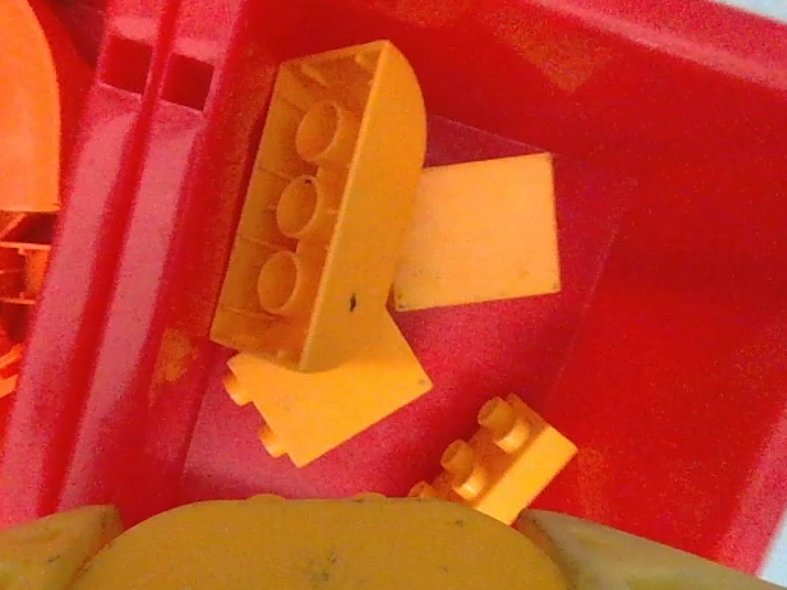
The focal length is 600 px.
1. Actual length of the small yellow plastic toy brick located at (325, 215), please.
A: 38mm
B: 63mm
B
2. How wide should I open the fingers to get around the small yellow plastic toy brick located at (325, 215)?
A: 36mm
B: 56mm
A
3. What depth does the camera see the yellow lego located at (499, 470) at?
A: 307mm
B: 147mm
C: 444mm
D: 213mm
B
